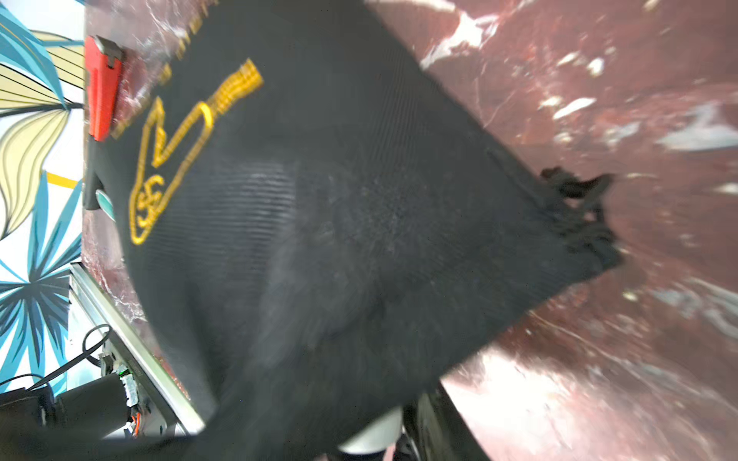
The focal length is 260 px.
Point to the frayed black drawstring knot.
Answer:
[579,216]

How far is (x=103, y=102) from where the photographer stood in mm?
326

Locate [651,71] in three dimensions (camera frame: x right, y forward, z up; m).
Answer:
(0.101, 0.091, 0.051)

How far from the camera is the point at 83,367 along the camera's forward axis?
1.363 feet

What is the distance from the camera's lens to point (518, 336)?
116 millimetres

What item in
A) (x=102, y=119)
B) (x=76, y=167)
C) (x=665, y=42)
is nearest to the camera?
(x=665, y=42)

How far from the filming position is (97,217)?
396mm

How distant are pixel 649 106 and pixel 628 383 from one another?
3.74 inches

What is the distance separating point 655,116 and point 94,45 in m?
0.50

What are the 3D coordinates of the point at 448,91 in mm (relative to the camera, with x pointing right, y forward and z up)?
(41, 124, 61)

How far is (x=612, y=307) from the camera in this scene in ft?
0.33

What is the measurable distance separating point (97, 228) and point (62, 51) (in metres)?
0.27

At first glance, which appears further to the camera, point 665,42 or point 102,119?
point 102,119

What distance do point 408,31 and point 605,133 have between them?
0.323 feet

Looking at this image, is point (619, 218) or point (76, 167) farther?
point (76, 167)

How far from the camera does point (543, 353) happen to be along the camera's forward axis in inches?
4.38

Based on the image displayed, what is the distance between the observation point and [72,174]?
1.498 feet

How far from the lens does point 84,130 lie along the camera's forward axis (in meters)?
0.41
